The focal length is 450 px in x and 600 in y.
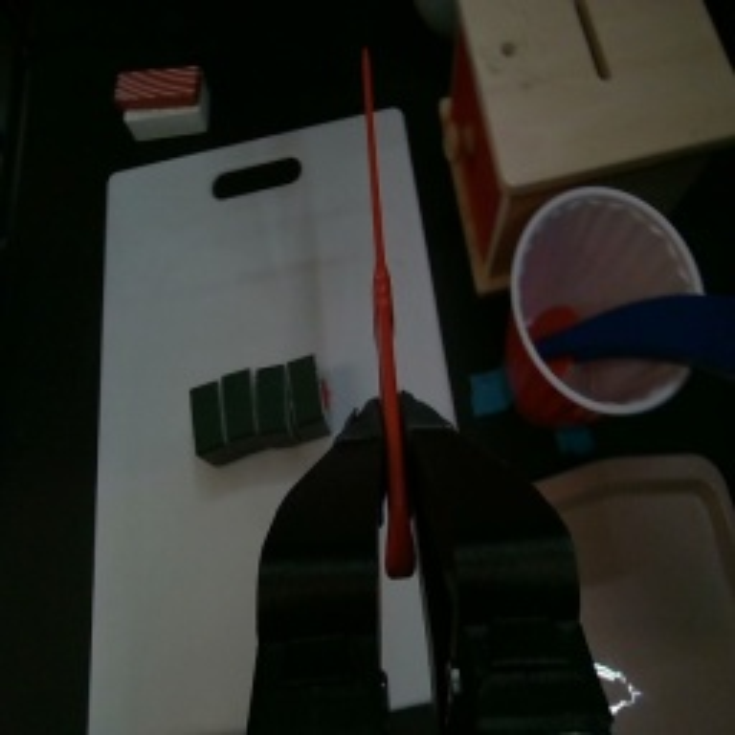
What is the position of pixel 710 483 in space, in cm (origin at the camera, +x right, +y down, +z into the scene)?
(23.0, 5.9, 30.1)

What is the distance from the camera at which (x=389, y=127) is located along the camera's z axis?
1.358ft

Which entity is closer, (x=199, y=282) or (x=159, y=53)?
(x=199, y=282)

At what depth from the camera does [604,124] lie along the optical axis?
269 mm

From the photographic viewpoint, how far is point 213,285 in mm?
377

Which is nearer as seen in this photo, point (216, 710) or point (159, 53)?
point (216, 710)

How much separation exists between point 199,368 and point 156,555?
0.354ft

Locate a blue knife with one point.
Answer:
[647,331]

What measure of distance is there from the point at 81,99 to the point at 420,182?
0.348 m

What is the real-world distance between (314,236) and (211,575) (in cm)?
21.6

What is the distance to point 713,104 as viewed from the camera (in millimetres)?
268

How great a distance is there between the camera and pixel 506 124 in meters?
0.273

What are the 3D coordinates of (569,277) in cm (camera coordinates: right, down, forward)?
(13.3, -4.6, 29.7)

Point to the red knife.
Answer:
[377,259]

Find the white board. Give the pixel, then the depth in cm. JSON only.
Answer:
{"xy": [173, 317], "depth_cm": 37.0}

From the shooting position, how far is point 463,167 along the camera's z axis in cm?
35.9

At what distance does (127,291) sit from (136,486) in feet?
0.422

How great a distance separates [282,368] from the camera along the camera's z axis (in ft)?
1.012

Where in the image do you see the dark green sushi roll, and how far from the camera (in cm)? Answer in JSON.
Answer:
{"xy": [259, 409], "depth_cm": 30.1}

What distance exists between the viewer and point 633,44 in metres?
0.285

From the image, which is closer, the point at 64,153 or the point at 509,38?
the point at 509,38
